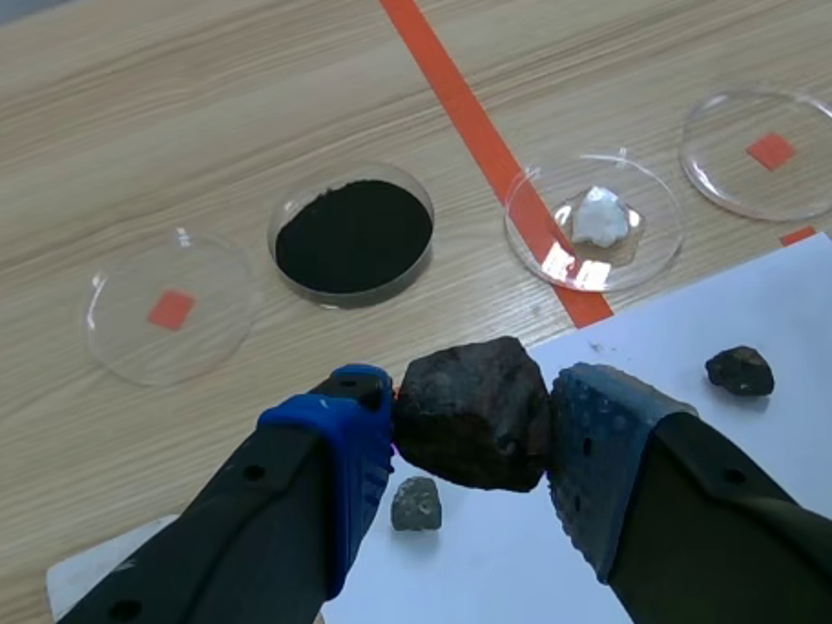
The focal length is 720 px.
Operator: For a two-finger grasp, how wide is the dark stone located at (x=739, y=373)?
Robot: 2.5cm.
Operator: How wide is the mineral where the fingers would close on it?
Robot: 3.2cm.
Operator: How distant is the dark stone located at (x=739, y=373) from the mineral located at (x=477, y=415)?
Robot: 21.8cm.
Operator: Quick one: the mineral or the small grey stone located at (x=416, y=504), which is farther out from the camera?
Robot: The small grey stone.
